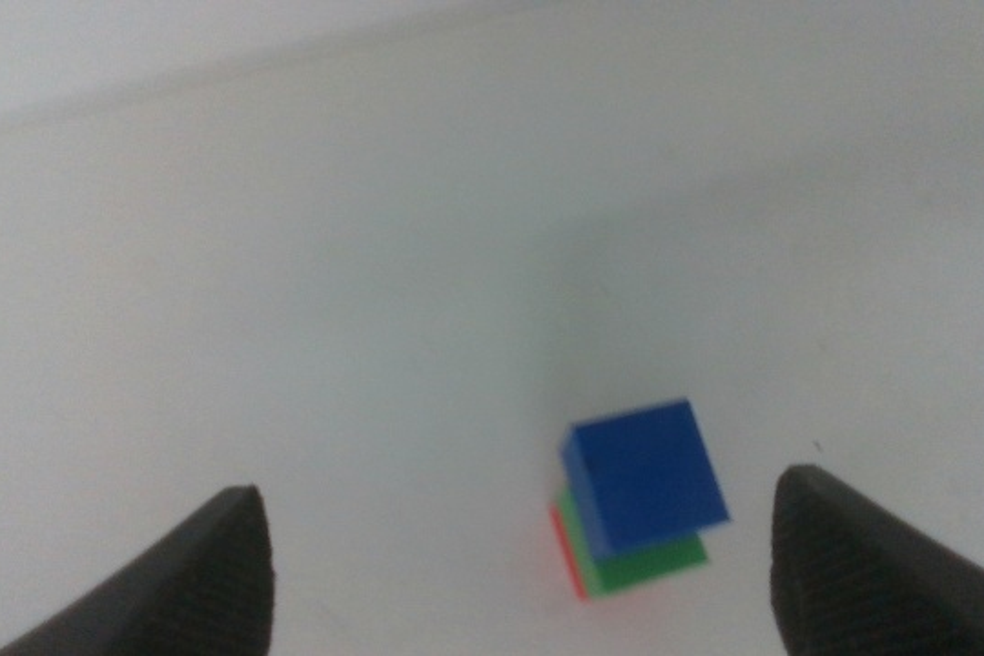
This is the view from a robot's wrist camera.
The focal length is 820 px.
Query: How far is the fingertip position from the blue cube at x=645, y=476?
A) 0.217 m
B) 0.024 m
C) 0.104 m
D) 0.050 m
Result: A
